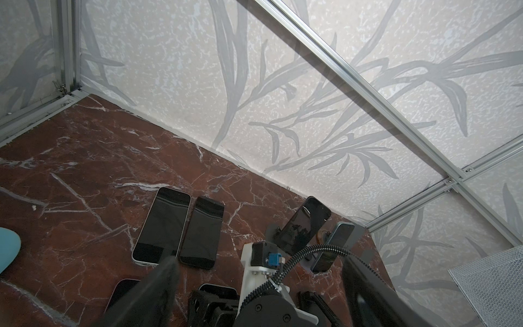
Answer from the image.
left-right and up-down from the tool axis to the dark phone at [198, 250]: 12.2 cm left, 22.6 cm down.
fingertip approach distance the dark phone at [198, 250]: 19.8 cm.
